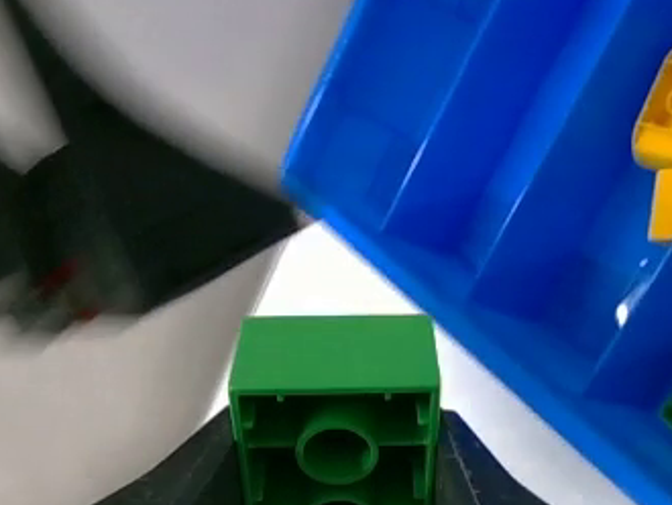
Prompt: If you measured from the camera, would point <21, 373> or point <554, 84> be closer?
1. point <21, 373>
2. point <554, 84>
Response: 2

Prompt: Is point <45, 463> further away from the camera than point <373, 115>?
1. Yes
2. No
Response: 1

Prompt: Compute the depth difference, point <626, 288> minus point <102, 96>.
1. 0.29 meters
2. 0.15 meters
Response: 2

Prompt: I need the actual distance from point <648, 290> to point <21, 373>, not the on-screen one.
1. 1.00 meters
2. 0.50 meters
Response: 2

